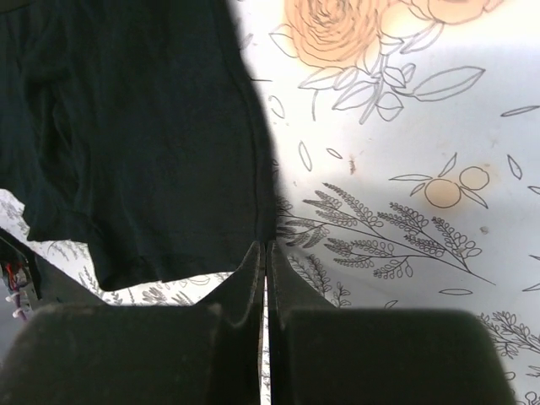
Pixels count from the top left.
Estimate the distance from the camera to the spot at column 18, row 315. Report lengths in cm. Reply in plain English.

Along the camera's viewing axis, the spot at column 18, row 315 is 50.7 cm out.

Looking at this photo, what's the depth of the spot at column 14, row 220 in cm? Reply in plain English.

The spot at column 14, row 220 has a depth from the camera of 39.5 cm.

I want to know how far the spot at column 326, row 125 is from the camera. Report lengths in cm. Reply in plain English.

The camera depth at the spot at column 326, row 125 is 13.3 cm.

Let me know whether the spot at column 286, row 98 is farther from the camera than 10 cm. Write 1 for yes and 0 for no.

1

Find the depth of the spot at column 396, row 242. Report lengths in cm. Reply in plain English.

Seen from the camera, the spot at column 396, row 242 lies at a depth of 13.1 cm.

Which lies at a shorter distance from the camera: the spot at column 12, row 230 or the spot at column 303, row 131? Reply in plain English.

Out of the spot at column 12, row 230 and the spot at column 303, row 131, closest to the camera is the spot at column 303, row 131.

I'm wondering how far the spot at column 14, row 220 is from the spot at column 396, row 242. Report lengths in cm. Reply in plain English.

From the spot at column 396, row 242 to the spot at column 14, row 220 it is 44.5 cm.

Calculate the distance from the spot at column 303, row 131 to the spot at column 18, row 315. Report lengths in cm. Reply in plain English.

The spot at column 18, row 315 lies at a distance from the spot at column 303, row 131 of about 58.1 cm.

